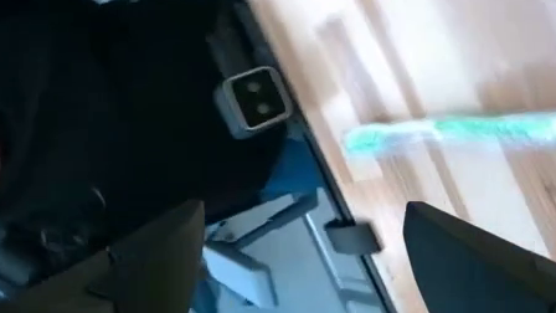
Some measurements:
Q1. What distance is there between the green toothbrush located at 515,129 and pixel 399,224 in inches?
A1. 4.6 inches

Q2. Distance from camera to the green toothbrush located at 515,129: does it exceed 3 inches? Reply YES or NO.
A2. YES

Q3. camera to pixel 492,42 distance pls
Report lengths in inches.
A3. 7.4 inches

Q4. Estimate the distance from the camera to pixel 57,103. Report lengths in inches.
A4. 15.2 inches

